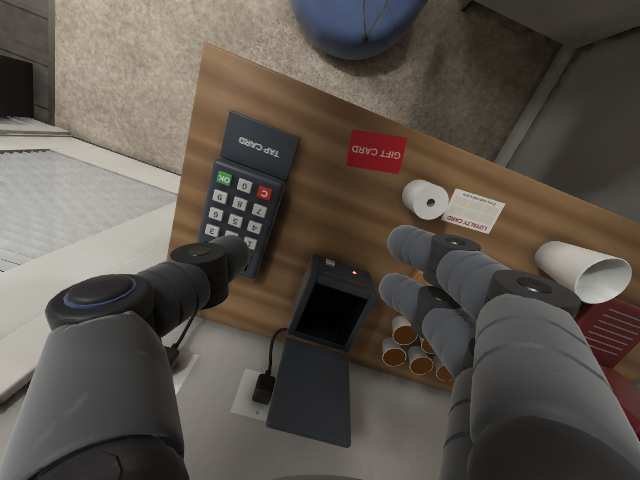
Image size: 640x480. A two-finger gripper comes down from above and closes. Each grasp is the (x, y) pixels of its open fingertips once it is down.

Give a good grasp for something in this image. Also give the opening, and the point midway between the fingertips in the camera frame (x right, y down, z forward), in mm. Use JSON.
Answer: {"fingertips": [[408, 218], [436, 177]], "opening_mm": 71, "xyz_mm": [157, -64, 400]}

